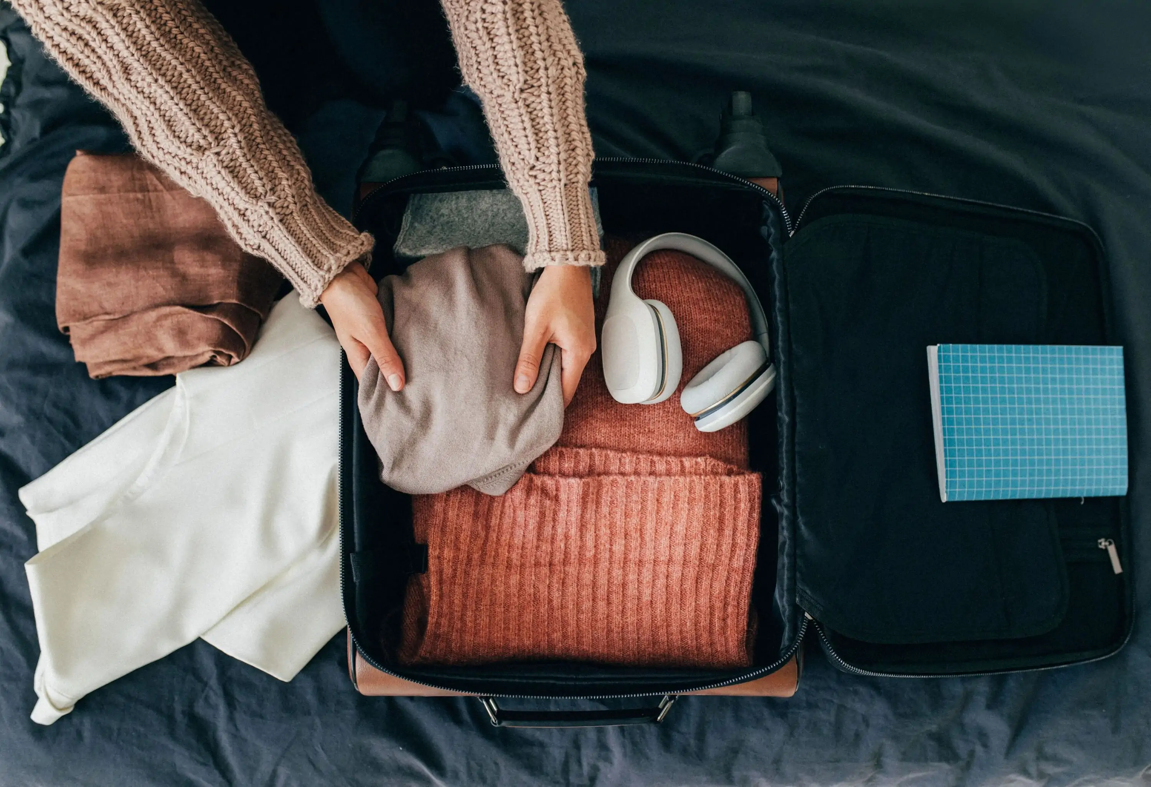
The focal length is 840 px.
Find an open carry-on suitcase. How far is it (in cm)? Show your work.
Pixel: (817, 447)
Opposite edges: (345, 539), (1111, 338)
Size in pixels = √((1111 - 345)² + (539 - 338)²) = 792 px
True size ≈ 63.9 cm
Distance = focal length × true size / size in pixels = 840 × 63.9 / 792 = 67.8 cm
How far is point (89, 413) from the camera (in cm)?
77.8
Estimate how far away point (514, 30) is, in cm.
53.1
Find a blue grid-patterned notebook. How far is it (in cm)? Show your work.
Pixel: (1029, 421)
Opposite edges: (932, 412), (1126, 430)
Size in pixels = √((1126 - 932)² + (430 - 412)²) = 195 px
True size ≈ 15.8 cm
Distance = focal length × true size / size in pixels = 840 × 15.8 / 195 = 68.1 cm
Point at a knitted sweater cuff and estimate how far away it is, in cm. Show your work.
Pixel: (314, 248)
Opposite edges: (261, 251), (372, 244)
Size in pixels = √((372 - 261)² + (251 - 244)²) = 111 px
True size ≈ 7.9 cm
Distance = focal length × true size / size in pixels = 840 × 7.9 / 111 = 59.8 cm
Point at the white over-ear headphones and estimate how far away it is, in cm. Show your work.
Pixel: (662, 355)
Opposite edges: (614, 279), (749, 410)
Size in pixels = √((749 - 614)² + (410 - 279)²) = 188 px
True size ≈ 14.6 cm
Distance = focal length × true size / size in pixels = 840 × 14.6 / 188 = 65.2 cm
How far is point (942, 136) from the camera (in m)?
0.86
